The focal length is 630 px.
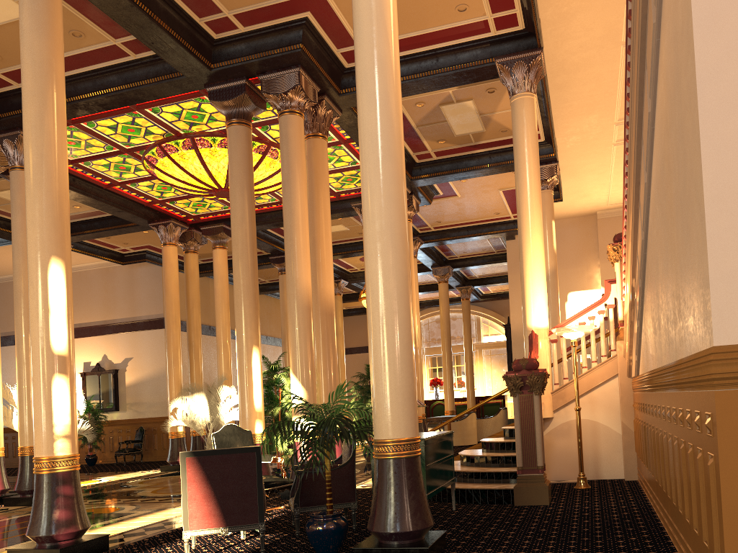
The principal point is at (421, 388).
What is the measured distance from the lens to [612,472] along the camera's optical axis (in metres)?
8.45

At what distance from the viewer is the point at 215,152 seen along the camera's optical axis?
11161 mm

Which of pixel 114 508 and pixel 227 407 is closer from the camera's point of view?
pixel 114 508

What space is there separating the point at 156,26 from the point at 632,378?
24.2 feet

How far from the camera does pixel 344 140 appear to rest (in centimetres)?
1162

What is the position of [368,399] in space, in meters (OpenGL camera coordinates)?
(-1.05, -0.25, -13.22)

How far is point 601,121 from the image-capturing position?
11.9 m

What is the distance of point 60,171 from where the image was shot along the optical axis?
224 inches

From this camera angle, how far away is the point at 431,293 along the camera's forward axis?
2836 centimetres

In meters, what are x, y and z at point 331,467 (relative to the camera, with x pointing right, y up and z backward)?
(-0.81, -0.76, -5.98)

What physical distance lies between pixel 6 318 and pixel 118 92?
15.0 meters

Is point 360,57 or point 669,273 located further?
point 360,57

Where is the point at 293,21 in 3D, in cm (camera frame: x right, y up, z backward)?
(-166, 470, -802)

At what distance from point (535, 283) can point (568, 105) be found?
4.51 meters

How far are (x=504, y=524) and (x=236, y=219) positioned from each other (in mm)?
5891

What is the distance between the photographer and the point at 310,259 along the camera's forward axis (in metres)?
9.54

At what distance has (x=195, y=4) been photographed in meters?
7.61

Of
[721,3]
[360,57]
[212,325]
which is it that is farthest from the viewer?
[212,325]

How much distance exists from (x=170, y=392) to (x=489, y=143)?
900 centimetres

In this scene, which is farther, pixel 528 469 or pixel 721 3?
pixel 528 469

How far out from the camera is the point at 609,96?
1091cm

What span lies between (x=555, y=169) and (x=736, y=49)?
1028cm

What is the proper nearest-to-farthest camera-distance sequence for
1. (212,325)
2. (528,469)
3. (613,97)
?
1. (528,469)
2. (613,97)
3. (212,325)
